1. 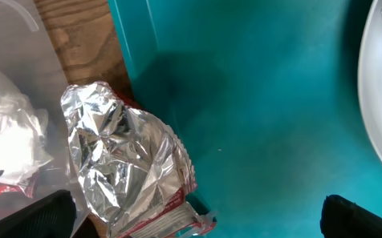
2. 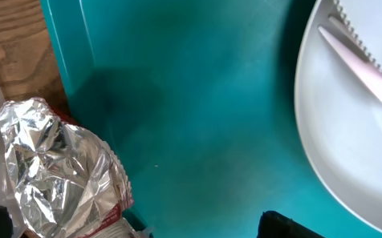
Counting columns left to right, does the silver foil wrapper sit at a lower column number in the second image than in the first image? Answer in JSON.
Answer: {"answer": "yes"}
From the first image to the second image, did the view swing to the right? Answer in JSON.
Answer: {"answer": "yes"}
